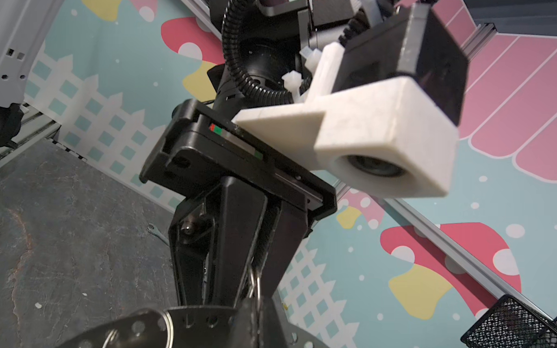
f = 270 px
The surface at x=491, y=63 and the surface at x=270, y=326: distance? 97.2 cm.
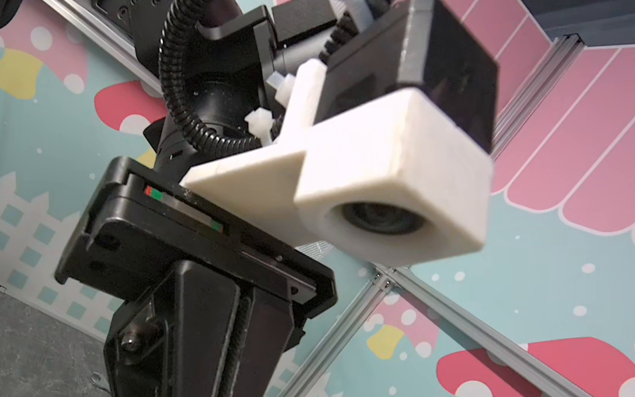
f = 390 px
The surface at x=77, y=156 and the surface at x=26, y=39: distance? 18.2 cm.
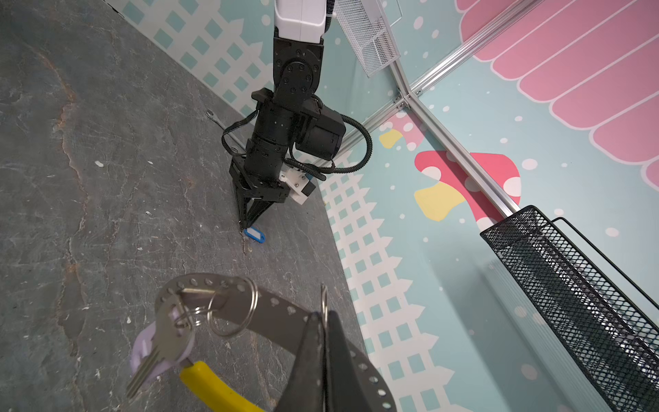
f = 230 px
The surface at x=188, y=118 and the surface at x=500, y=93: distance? 79.0 cm.
